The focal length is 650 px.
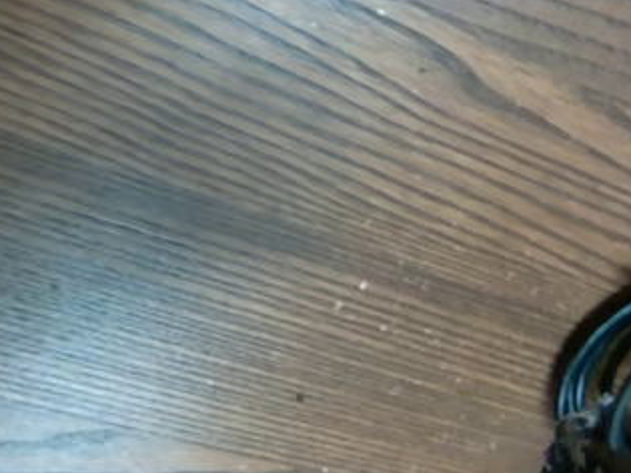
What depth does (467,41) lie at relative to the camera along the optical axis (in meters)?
0.197

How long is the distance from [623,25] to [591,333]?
0.112 meters

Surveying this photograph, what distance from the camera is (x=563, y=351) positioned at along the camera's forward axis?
0.258 m

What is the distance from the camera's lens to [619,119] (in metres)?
0.222

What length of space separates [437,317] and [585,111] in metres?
0.083

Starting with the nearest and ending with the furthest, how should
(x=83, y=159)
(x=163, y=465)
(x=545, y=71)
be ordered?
(x=83, y=159)
(x=545, y=71)
(x=163, y=465)

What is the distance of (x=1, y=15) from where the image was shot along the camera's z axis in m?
0.159

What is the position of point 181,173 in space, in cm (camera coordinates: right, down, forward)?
(-4.0, -1.9, 18.9)

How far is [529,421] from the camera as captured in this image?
0.269 meters

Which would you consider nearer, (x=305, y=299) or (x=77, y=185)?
(x=77, y=185)

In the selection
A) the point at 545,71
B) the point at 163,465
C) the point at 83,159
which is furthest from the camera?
the point at 163,465

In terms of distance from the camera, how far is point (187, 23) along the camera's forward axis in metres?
0.172

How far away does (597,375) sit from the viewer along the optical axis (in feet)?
0.864

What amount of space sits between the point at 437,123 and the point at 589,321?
105 millimetres

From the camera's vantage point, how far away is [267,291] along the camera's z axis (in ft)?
0.702

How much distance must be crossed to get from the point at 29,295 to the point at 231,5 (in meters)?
0.106

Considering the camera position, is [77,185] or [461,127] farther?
[461,127]

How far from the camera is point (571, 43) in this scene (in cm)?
20.6

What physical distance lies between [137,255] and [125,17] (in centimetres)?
7.1

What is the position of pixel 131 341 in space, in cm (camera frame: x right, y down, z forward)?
(-6.0, 3.4, 20.8)

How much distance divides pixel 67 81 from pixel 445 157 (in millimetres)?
116

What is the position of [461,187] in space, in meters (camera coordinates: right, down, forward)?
(0.046, -0.016, 0.217)

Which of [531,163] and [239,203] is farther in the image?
[531,163]
